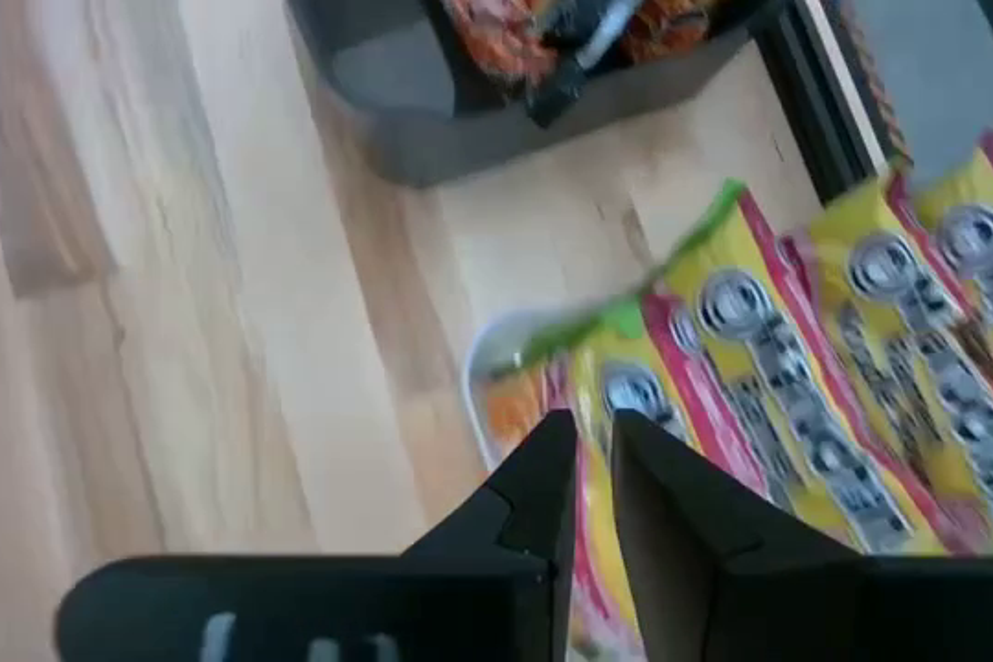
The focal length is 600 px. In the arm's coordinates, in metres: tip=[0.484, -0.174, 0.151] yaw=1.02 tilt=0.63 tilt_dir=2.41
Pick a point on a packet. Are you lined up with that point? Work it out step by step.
Packet: at (975, 212)
Where the gripper would land if lowered vertically: (518, 467)
Offset right in the picture: about 0.134 m
Offset up in the picture: about 0.075 m
Picture right, in the arm's axes = (cos(yaw), sin(yaw)) = (cos(1.02), sin(1.02)) = (0.523, 0.852)
Picture up, in the arm's axes = (-sin(yaw), cos(yaw)) = (-0.852, 0.523)
Move = offset right * picture right + offset up * picture up = 0.134 * (0.523, 0.852) + 0.075 * (-0.852, 0.523) = (0.006, 0.153) m
Target = tip + move = (0.484, -0.174) + (0.006, 0.153) = (0.490, -0.021) m
Distance to move = sqrt(0.006^2 + 0.153^2) = 0.153 m
Lined up (within 0.02 m)? 0.153 >= 0.02, so no
